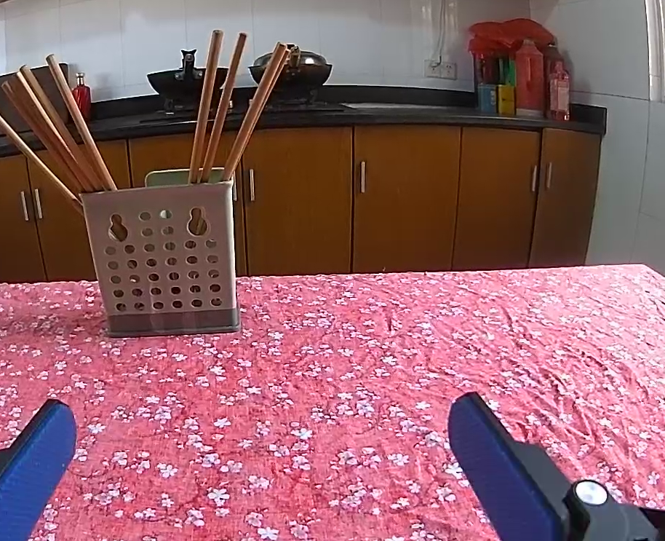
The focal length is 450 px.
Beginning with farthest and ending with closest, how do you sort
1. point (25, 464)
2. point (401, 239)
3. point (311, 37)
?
point (311, 37) → point (401, 239) → point (25, 464)

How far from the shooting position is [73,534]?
184 millimetres

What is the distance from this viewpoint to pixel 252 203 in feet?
4.83

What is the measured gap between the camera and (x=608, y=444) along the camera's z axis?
0.26m

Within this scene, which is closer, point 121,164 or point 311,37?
point 121,164

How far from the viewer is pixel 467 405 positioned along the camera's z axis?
10.6 cm

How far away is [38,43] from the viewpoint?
4.995 feet

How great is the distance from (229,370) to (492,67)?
6.706 feet

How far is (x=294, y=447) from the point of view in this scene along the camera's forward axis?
27.3 cm

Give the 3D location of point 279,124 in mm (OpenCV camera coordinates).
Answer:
(-162, -470, 1393)

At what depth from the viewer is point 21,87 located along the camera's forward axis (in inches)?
9.72

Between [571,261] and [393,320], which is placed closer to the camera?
[393,320]

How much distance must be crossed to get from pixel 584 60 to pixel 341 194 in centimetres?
135.9

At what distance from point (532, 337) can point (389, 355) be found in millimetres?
154

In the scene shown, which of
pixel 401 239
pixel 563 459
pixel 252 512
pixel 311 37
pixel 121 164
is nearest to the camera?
pixel 252 512

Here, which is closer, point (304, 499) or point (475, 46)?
point (304, 499)

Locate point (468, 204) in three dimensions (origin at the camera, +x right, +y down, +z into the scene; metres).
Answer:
(0.519, -0.244, 1.641)

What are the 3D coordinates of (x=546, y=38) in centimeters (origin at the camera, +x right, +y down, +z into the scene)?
(105.4, -107.3, 175.6)

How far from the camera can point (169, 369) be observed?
0.34 m

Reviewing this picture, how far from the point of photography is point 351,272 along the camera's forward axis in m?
1.65

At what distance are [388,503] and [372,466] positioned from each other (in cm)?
3.2

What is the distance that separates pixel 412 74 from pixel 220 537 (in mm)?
2100

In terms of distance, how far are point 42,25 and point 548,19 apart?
243.3cm
